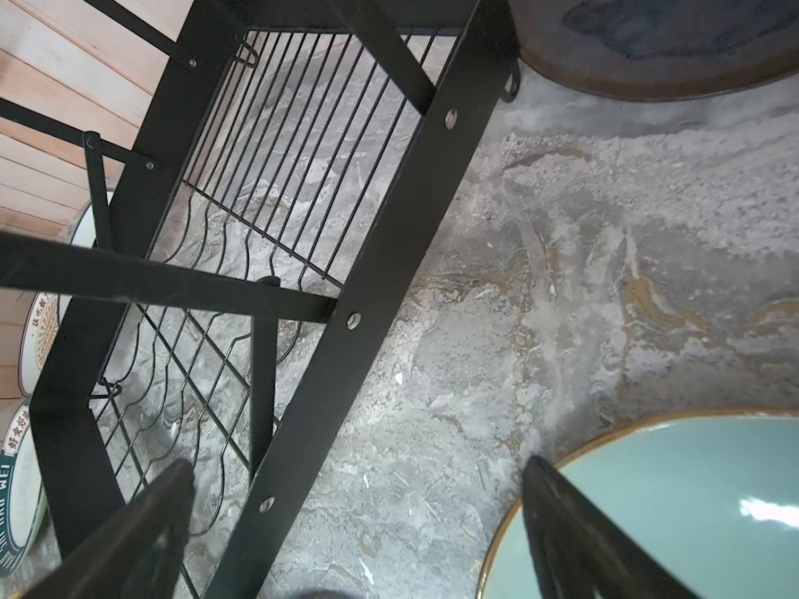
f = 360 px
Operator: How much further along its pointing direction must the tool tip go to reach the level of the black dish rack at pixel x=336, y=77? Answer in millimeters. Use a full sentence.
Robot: The forward distance from the fingertips along the gripper's axis to the black dish rack at pixel x=336, y=77 is 254 mm.
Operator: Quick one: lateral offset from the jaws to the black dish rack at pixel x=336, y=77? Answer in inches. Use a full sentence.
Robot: The lateral move that lines the hand up with the black dish rack at pixel x=336, y=77 is 0.4 in to the left.
